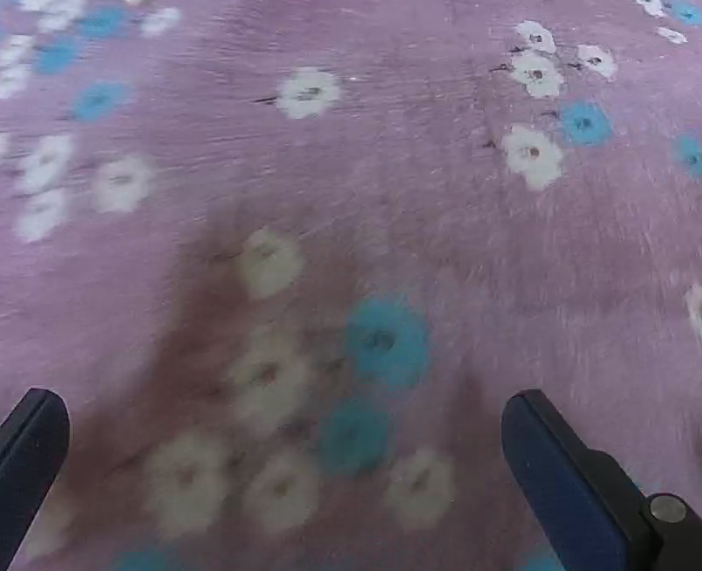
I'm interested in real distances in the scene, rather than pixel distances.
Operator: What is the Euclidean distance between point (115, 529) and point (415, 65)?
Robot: roughly 186 mm
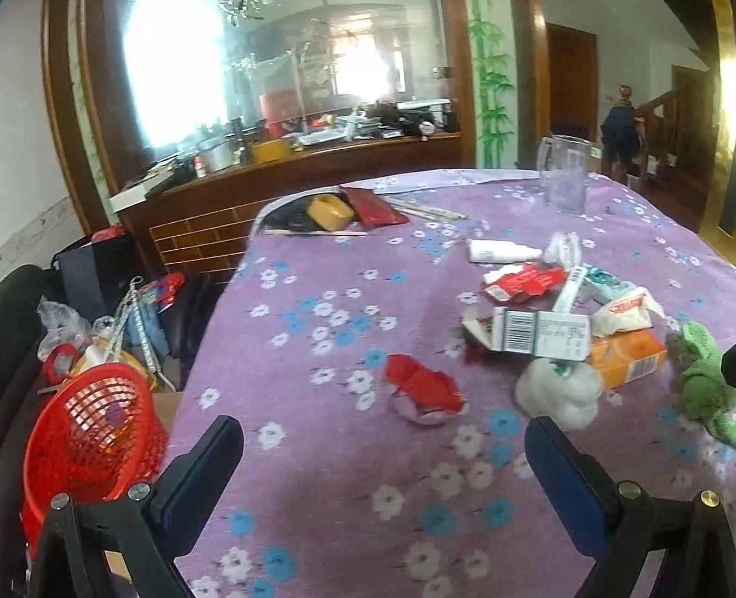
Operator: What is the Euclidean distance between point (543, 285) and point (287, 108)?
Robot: roughly 1005 mm
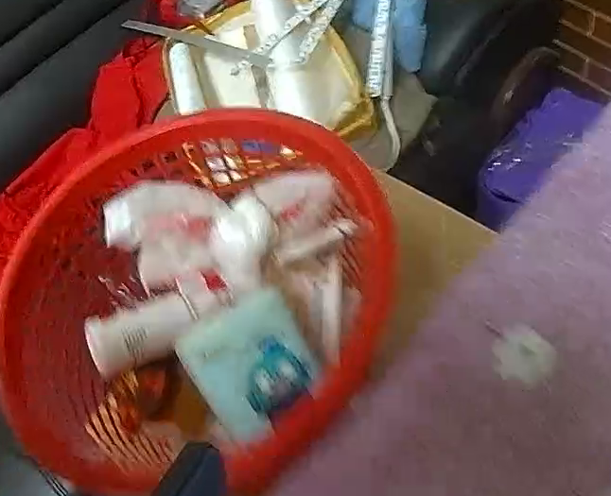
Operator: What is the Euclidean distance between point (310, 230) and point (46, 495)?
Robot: roughly 588 mm
